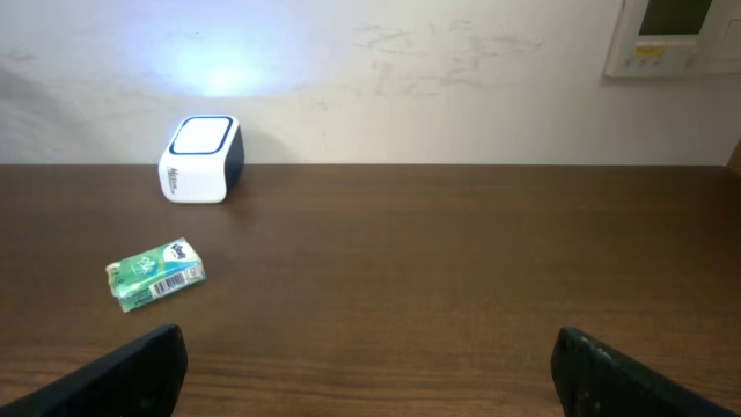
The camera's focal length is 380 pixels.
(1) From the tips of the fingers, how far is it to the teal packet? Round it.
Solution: 12 inches
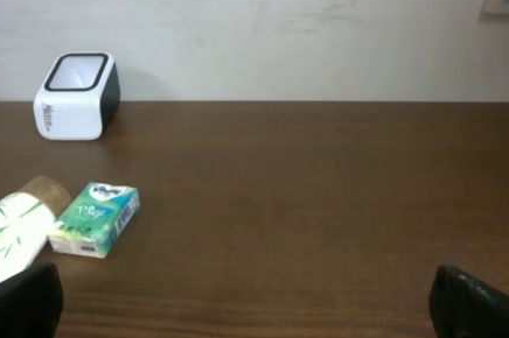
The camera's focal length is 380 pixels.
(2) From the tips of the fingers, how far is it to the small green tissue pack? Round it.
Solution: 10 inches
